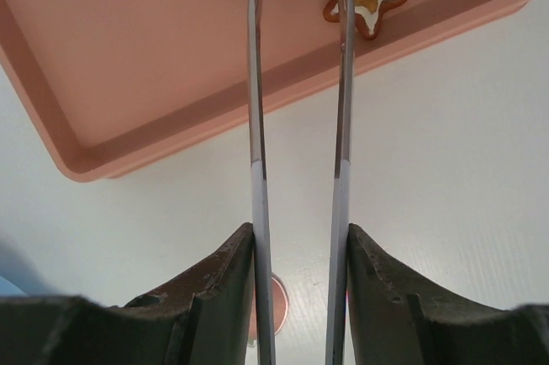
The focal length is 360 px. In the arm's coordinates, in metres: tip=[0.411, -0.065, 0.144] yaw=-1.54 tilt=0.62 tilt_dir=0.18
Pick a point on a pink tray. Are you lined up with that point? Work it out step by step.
Pink tray: pixel (139, 82)
Where the gripper would land, going straight down: (321, 163)
Error right in the picture ~ -0.129 m
Error up in the picture ~ 0.060 m
Picture right, in the arm's axes = (cos(yaw), sin(yaw)) = (cos(-1.54), sin(-1.54)) = (0.031, -1.000)
Picture up, in the arm's axes = (-sin(yaw), cos(yaw)) = (1.000, 0.031)
Move = error right * picture right + error up * picture up = -0.129 * (0.031, -1.000) + 0.060 * (1.000, 0.031) = (0.056, 0.131) m
New position = tip + move = (0.411, -0.065) + (0.056, 0.131) = (0.467, 0.066) m
Length of the move = sqrt(0.056**2 + 0.131**2) = 0.142 m
Lined up (within 0.02 m)? 0.142 >= 0.02, so no
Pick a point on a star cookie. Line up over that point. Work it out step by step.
Star cookie: pixel (367, 4)
Where the gripper would land, going straight down: (321, 163)
Error right in the picture ~ 0.029 m
Error up in the picture ~ 0.104 m
Picture right, in the arm's axes = (cos(yaw), sin(yaw)) = (cos(-1.54), sin(-1.54)) = (0.031, -1.000)
Picture up, in the arm's axes = (-sin(yaw), cos(yaw)) = (1.000, 0.031)
Move = error right * picture right + error up * picture up = 0.029 * (0.031, -1.000) + 0.104 * (1.000, 0.031) = (0.105, -0.026) m
New position = tip + move = (0.411, -0.065) + (0.105, -0.026) = (0.516, -0.091) m
Length of the move = sqrt(0.105**2 + (-0.026)**2) = 0.108 m
Lined up before the move (within 0.02 m)? 0.108 >= 0.02, so no
